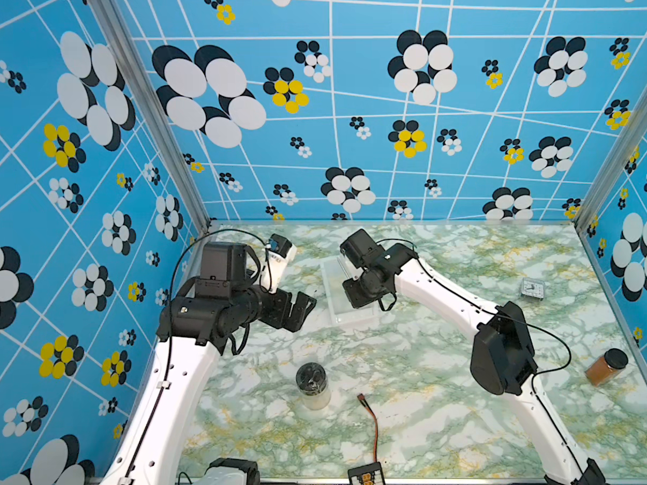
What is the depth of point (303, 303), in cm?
65.9
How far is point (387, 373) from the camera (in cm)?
92.2
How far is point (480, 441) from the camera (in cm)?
82.6
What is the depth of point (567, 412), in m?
0.86
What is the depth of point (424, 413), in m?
0.86
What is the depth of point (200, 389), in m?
0.48
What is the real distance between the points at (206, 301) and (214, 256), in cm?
6.6
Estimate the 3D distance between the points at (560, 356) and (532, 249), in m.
0.34
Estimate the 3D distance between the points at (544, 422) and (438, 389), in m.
0.30
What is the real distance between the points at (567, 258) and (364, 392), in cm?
70.1
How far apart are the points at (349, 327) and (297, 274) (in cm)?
22.9
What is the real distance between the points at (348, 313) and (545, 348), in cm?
48.7
